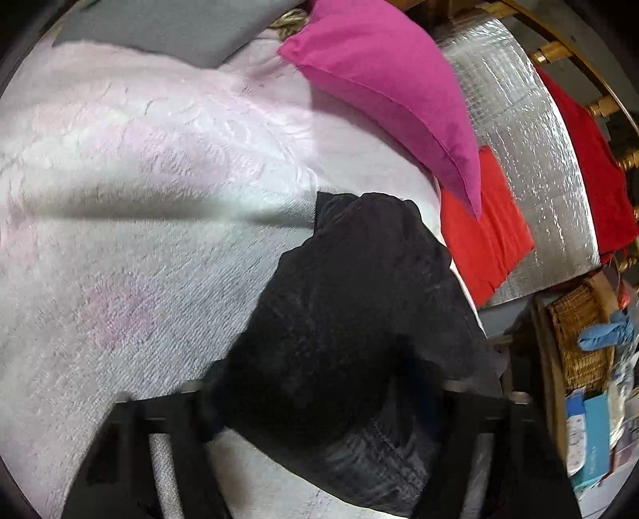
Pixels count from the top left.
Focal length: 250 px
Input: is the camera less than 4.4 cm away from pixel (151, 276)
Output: No.
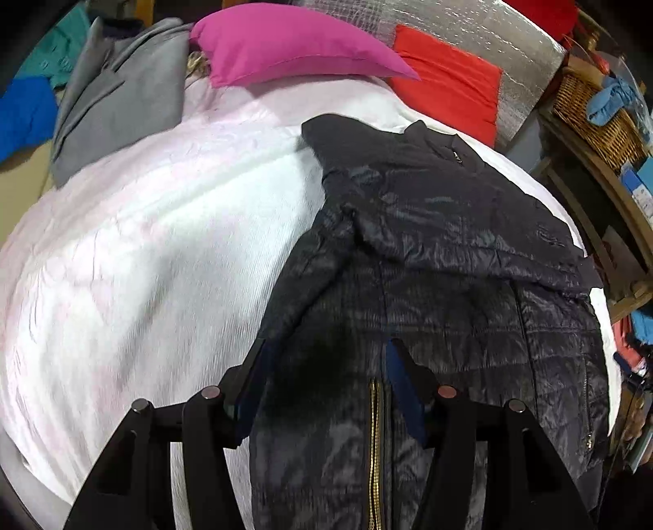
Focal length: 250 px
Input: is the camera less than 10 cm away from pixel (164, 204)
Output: No.
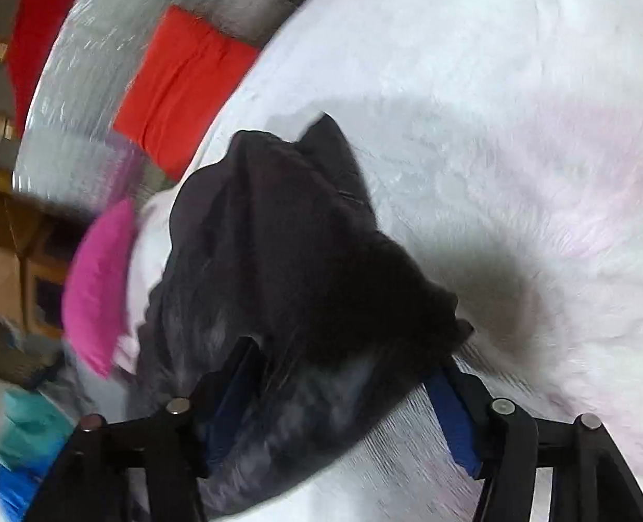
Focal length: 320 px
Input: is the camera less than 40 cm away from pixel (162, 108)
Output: No.
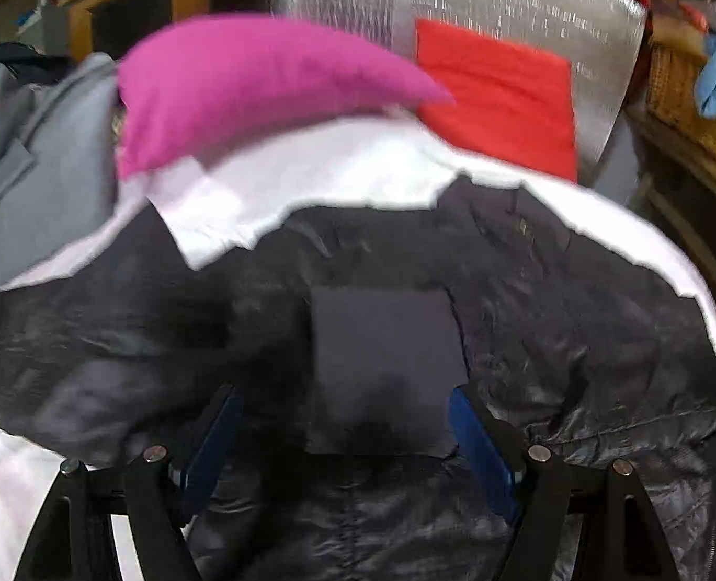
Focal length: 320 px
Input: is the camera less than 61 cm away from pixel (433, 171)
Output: Yes.
